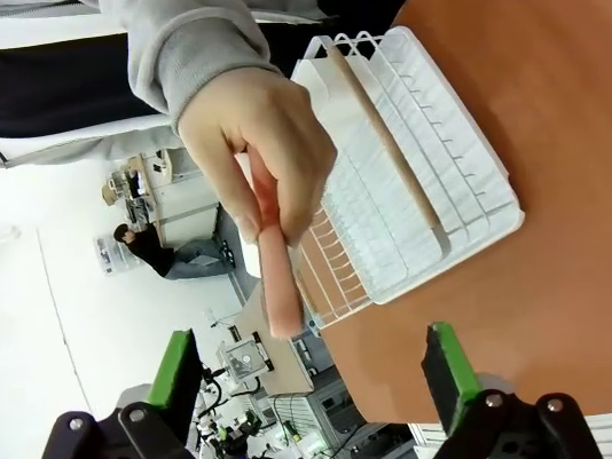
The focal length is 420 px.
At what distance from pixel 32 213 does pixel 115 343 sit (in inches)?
84.37

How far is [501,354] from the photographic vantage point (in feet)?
1.805

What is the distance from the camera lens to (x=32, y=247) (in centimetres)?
506.3

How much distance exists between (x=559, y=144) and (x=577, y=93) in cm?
6.2

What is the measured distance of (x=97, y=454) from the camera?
0.293 ft

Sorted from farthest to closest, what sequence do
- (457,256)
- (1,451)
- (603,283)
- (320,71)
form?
1. (1,451)
2. (457,256)
3. (320,71)
4. (603,283)

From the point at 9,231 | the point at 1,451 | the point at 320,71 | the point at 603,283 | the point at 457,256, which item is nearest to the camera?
the point at 603,283

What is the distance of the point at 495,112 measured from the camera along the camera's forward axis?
17.75 inches

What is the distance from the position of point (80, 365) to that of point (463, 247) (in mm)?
5443

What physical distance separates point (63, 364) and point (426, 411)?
5282 millimetres

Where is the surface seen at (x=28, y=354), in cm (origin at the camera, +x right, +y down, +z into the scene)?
(-367.1, 163.0, 445.5)

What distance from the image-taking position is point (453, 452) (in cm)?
7.9

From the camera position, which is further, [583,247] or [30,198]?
[30,198]

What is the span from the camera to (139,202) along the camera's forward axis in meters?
5.022

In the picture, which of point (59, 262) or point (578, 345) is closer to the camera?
point (578, 345)

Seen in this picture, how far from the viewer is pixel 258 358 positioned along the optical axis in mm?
2453

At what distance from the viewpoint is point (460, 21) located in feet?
1.456

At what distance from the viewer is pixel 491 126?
1.522ft

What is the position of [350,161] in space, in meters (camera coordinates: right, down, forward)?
(0.081, -0.125, 0.764)

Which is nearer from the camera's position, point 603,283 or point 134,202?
point 603,283

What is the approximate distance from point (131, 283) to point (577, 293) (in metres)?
5.679

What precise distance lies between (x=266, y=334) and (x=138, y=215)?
3.614 metres

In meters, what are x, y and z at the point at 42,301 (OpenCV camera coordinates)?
(-3.576, 0.970, 4.820)
